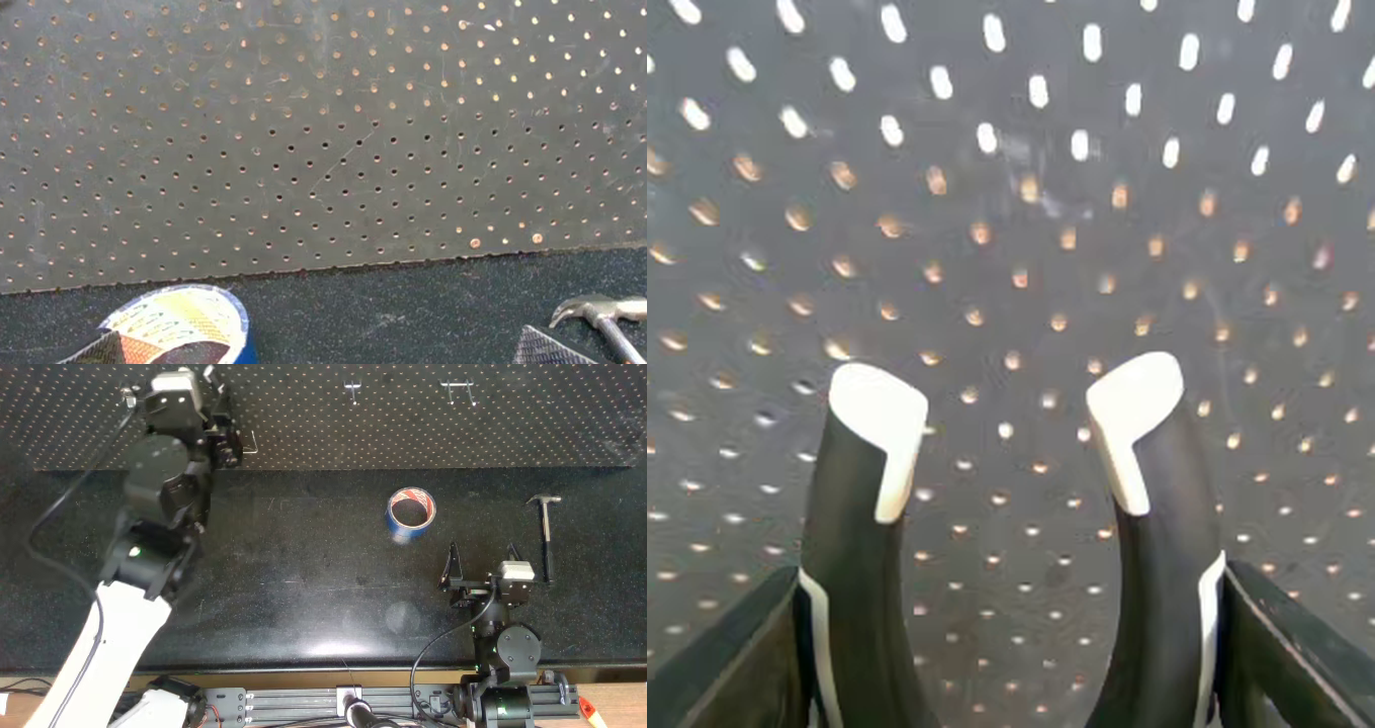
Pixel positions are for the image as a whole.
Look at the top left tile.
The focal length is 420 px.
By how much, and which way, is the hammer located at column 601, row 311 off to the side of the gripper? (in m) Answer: right: 0.182
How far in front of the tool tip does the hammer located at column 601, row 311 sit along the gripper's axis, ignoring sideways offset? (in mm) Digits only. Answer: 139
